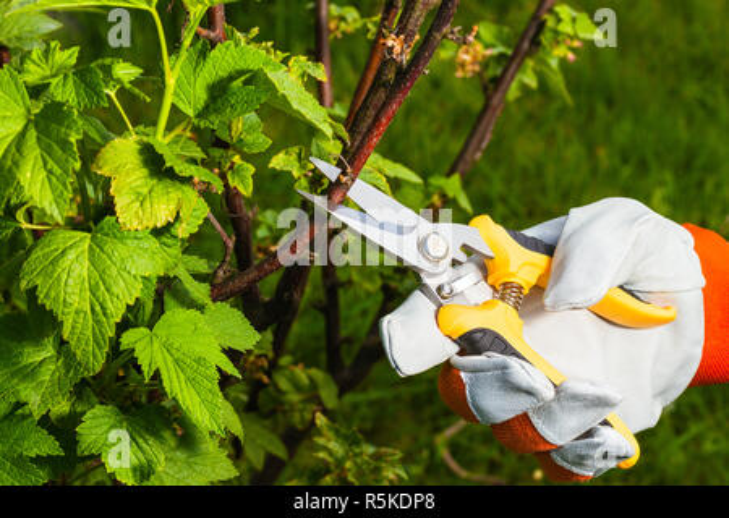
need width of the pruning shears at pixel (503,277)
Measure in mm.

53

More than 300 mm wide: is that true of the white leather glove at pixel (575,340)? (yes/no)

No

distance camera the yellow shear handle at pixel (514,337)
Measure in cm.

60.6

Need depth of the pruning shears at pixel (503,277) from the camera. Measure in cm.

61.4

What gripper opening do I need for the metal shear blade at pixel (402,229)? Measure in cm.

2.1

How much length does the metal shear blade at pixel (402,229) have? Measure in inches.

3.5

